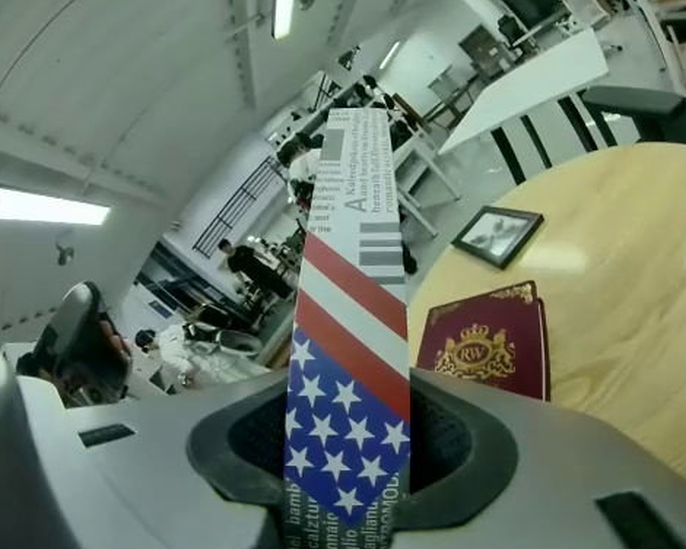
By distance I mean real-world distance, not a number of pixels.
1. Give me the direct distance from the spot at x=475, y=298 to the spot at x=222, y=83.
2993 millimetres.
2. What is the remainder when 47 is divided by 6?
The remainder is 5.
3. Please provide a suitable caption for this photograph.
A robotic gripper holds a long item decorated with stars and stripes beside a round wooden table in a busy workspace.
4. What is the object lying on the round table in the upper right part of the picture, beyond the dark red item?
It is a small picture frame with a dark border.
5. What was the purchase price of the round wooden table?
The purchase price of the table cannot be determined from the photograph.
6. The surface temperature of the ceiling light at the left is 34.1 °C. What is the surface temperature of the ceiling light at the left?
The surface temperature of the ceiling light at the left is 34.1 °C.
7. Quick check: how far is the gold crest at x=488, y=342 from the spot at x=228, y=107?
3361 millimetres.
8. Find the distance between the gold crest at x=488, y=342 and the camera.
222 millimetres.
